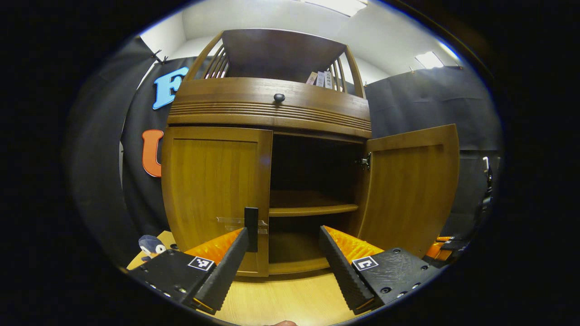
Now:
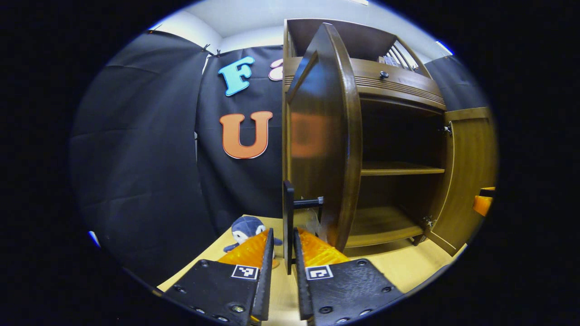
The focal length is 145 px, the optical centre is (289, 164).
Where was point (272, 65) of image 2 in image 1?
hidden
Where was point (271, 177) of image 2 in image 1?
hidden
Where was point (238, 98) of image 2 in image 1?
[162, 112]
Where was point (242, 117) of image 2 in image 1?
[161, 133]
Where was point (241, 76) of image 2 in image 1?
[171, 88]
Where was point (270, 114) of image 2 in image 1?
hidden
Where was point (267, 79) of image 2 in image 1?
hidden
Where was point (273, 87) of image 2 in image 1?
hidden
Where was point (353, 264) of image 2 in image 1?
on the gripper
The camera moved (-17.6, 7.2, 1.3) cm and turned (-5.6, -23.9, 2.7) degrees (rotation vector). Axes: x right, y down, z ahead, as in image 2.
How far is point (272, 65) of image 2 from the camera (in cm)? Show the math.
In image 1: hidden, so can't triangulate
Depth ≈ 70.7 cm
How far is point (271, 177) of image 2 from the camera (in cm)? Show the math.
In image 1: hidden, so can't triangulate
Depth ≈ 78.6 cm
